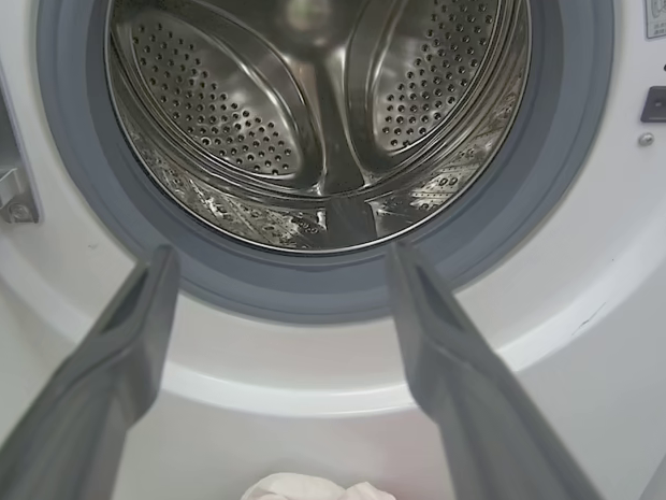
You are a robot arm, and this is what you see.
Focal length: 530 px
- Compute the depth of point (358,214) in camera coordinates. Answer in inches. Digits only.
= 28.3
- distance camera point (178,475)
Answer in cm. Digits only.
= 47.8
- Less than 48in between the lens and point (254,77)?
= Yep
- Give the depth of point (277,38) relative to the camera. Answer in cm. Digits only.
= 64.8
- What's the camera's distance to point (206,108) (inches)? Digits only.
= 27.9
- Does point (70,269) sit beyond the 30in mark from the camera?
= Nope
